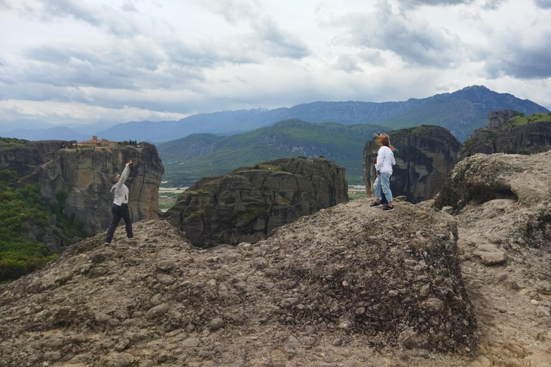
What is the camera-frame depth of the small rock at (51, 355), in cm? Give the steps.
Opposite edges: (43, 356), (61, 355)
Physical size across the view ≈ 38.8 cm
Size in pixels = √((61 − 43)² + (356 − 355)²) = 18 px
Focal length ≈ 360 px
Distance = focal length × physical size / size in pixels = 360 × 38.8 / 18 = 776.0 cm
